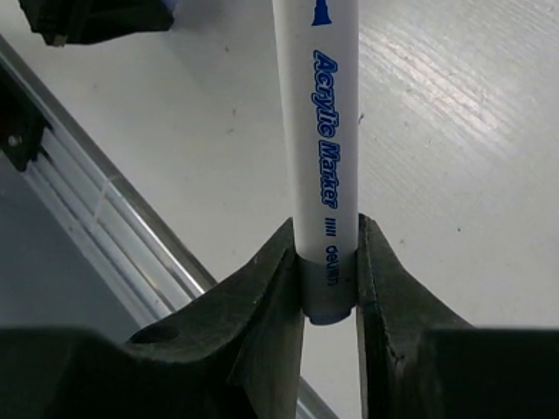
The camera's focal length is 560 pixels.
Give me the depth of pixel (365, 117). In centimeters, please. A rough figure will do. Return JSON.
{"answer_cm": 32}

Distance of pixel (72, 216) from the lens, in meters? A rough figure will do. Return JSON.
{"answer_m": 0.55}

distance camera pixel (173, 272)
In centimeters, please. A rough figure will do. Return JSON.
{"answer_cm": 47}

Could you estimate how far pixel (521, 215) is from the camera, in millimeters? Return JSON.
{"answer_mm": 271}

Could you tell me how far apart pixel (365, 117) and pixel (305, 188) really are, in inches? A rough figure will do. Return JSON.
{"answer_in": 9}

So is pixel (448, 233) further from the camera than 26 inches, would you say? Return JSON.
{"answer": false}

